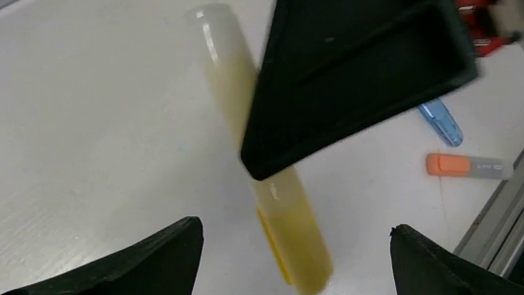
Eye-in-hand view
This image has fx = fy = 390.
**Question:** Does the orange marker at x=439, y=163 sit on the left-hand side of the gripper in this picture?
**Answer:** No.

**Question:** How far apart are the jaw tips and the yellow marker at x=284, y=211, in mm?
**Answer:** 8

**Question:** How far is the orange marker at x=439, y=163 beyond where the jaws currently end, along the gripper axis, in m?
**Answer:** 0.185

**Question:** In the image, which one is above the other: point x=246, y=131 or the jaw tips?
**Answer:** Point x=246, y=131.

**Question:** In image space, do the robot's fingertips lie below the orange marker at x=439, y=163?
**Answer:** Yes.

